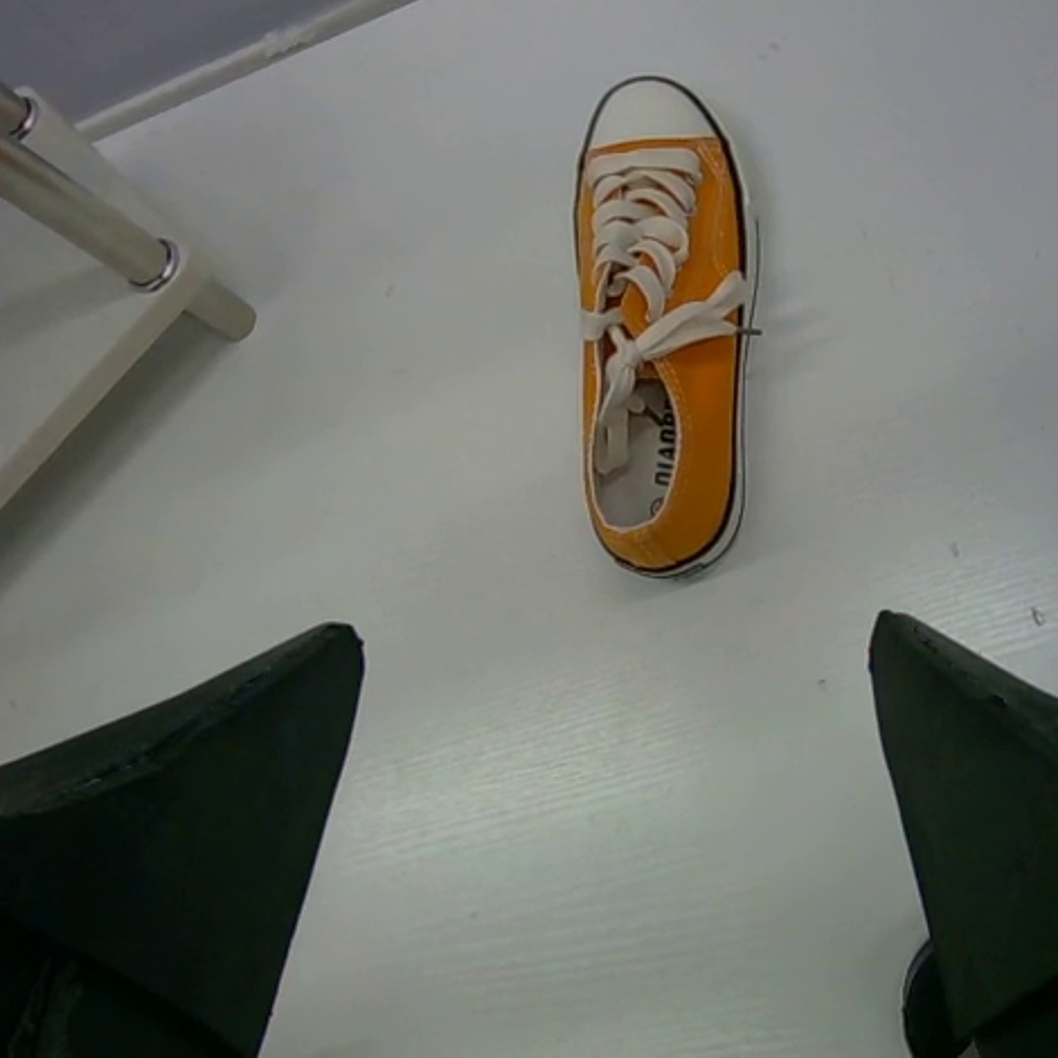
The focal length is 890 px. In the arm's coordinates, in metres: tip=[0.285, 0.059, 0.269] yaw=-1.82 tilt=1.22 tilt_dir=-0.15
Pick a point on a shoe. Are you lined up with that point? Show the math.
Shoe: at (667, 241)
Spot straight below the gripper: (789, 750)
Gap right in the image ~ -0.030 m
Gap up in the image ~ 0.209 m
Image right, in the arm's axes = (cos(yaw), sin(yaw)) = (cos(-1.82), sin(-1.82)) = (-0.247, -0.969)
Image up, in the arm's axes = (-sin(yaw), cos(yaw)) = (0.969, -0.247)
Move = gap right * image right + gap up * image up = -0.030 * (-0.247, -0.969) + 0.209 * (0.969, -0.247) = (0.210, -0.023) m
Target = tip + move = (0.285, 0.059) + (0.210, -0.023) = (0.495, 0.036) m
Length of the move = sqrt(0.210**2 + (-0.023)**2) = 0.211 m
Lined up (within 0.02 m)? 0.211 >= 0.02, so no
